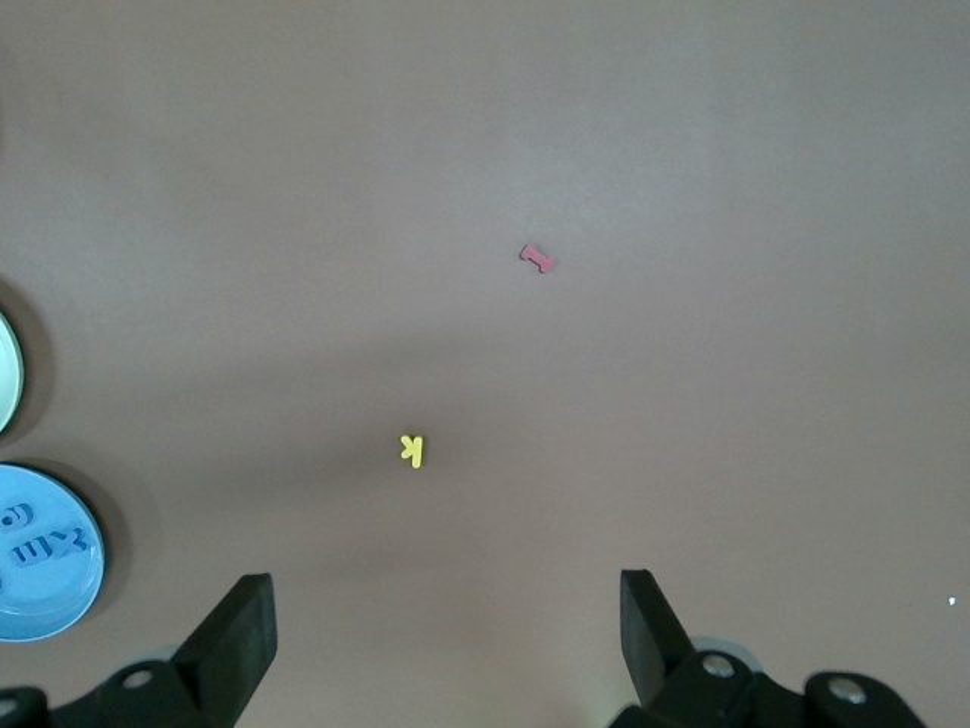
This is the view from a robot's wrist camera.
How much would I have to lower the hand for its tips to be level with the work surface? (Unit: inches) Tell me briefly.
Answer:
I'd estimate 17.6 inches.
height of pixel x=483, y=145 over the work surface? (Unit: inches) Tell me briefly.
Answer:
Its height is 0.0 inches.
